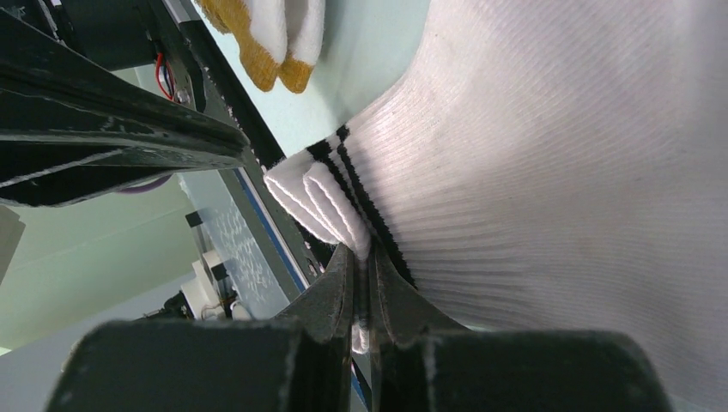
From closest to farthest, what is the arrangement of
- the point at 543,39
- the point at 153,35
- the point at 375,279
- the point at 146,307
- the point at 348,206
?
the point at 543,39
the point at 375,279
the point at 348,206
the point at 153,35
the point at 146,307

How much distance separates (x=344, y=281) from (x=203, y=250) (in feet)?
2.658

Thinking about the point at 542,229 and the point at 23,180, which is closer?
the point at 542,229

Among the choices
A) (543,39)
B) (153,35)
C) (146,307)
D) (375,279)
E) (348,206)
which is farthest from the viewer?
(146,307)

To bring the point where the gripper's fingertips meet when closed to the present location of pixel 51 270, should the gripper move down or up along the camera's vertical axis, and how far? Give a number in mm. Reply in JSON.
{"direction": "down", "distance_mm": 223}

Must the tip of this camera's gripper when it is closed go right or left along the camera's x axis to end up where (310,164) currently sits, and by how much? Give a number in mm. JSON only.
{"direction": "left", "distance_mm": 20}

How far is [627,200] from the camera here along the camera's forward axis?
0.206ft

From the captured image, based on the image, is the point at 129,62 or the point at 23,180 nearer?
the point at 23,180

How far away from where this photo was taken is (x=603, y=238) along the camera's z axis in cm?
7.0

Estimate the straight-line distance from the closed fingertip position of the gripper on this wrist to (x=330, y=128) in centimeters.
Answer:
5.1

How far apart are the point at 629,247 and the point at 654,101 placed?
2.6 cm

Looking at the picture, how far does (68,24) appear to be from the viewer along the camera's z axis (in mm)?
291

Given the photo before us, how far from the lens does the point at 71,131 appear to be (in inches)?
3.97

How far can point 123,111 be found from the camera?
11.0cm

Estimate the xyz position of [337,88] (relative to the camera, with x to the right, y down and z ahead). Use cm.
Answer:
(-1.1, -4.3, 13.7)

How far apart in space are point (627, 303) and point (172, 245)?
1809 millimetres

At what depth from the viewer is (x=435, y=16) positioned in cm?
8.4

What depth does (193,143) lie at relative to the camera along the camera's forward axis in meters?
0.123

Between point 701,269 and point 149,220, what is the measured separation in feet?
5.487

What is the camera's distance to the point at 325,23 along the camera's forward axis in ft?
0.415

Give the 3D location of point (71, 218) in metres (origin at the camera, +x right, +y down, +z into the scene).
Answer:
(-1.016, 0.042, 1.258)

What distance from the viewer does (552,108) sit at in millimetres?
68

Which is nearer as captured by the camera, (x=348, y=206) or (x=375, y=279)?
(x=375, y=279)

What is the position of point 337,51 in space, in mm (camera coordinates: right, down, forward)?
(-10, -53, 127)

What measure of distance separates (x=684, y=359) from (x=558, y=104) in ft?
0.167

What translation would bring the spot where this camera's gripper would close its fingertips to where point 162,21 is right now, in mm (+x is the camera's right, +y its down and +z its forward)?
(-168, -170, 154)

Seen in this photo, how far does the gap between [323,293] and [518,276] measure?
49 mm
